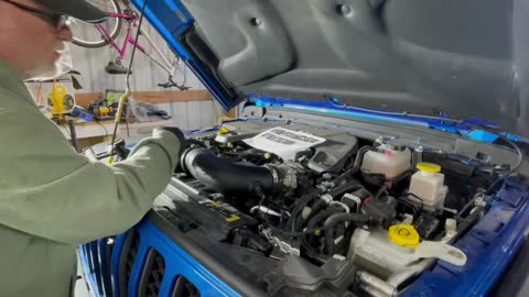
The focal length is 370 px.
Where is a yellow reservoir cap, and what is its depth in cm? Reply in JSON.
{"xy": [403, 235], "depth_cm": 80.7}
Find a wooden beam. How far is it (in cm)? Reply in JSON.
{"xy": [151, 97], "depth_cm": 364.6}
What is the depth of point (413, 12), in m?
0.873
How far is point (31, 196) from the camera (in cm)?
66.9
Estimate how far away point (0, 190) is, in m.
0.666
